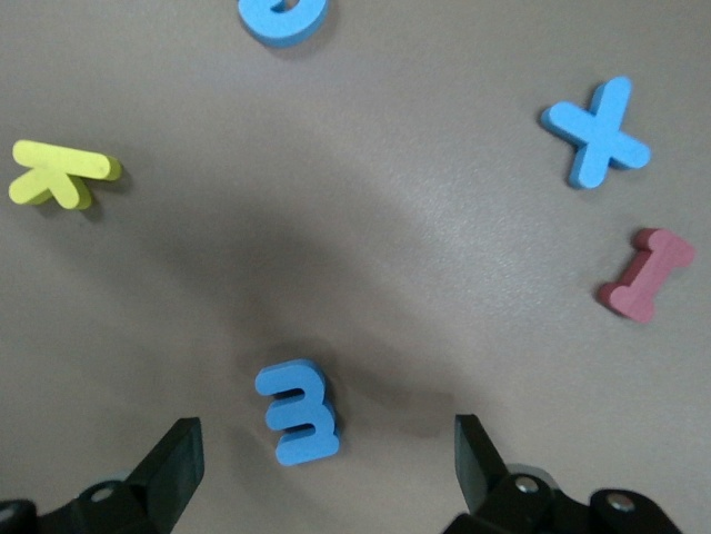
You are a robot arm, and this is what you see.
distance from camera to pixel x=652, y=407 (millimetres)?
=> 156 millimetres
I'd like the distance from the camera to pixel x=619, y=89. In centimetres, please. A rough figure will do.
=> 14 centimetres
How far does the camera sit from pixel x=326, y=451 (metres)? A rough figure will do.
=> 0.15 metres
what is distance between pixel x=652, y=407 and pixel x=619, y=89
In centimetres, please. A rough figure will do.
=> 11 centimetres
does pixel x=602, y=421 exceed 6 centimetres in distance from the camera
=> yes
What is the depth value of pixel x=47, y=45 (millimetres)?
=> 149 millimetres
